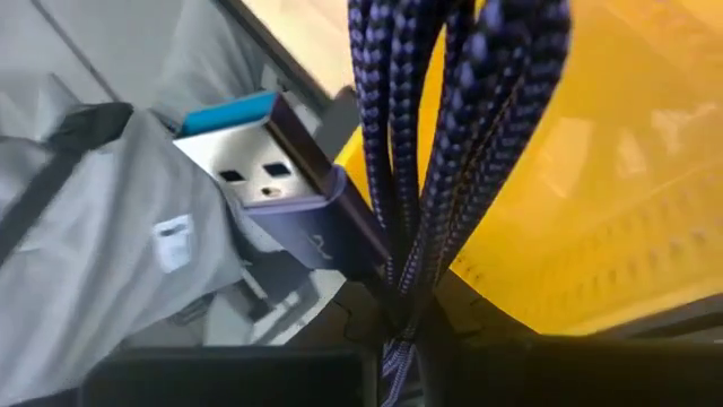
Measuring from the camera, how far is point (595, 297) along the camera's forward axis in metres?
0.142

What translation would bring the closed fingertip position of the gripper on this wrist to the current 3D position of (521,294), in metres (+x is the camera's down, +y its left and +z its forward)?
(0.028, -0.075, 0.083)

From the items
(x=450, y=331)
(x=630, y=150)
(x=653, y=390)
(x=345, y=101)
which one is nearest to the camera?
(x=653, y=390)

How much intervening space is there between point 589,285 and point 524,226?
5.0 cm

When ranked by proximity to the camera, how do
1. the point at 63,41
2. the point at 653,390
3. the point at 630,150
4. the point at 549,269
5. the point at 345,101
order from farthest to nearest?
the point at 63,41, the point at 345,101, the point at 549,269, the point at 630,150, the point at 653,390

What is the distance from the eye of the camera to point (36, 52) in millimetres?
2393

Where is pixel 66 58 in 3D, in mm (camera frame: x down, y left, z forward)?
(-900, 1786, 2224)

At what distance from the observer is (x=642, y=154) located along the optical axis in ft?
0.500

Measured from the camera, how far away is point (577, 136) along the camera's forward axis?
164 mm

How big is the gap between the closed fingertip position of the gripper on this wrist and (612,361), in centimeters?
7.6

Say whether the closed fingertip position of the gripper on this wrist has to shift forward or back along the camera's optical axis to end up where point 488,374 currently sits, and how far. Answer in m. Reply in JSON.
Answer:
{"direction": "back", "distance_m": 0.059}

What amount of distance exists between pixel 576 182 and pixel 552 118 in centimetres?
3.3

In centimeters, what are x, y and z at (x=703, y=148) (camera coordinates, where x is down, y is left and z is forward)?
(-2.2, -13.2, 14.0)

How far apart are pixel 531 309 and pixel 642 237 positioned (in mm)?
56

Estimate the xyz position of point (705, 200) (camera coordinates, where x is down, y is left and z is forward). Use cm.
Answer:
(-0.2, -12.4, 13.1)

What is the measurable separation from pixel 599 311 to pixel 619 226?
0.158 ft

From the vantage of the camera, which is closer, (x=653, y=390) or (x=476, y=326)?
(x=653, y=390)

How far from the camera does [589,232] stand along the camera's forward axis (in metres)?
0.176

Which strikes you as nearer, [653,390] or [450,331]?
[653,390]

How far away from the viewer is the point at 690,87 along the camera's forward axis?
0.442 feet

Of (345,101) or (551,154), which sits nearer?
(551,154)

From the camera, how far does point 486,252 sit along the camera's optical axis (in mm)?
217

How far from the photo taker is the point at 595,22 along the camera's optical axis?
0.468ft

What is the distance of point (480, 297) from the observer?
0.246 feet

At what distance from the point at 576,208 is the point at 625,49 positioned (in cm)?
7.1

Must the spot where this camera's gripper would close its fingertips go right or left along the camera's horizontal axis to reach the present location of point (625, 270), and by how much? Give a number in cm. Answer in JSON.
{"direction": "right", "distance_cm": 9.2}
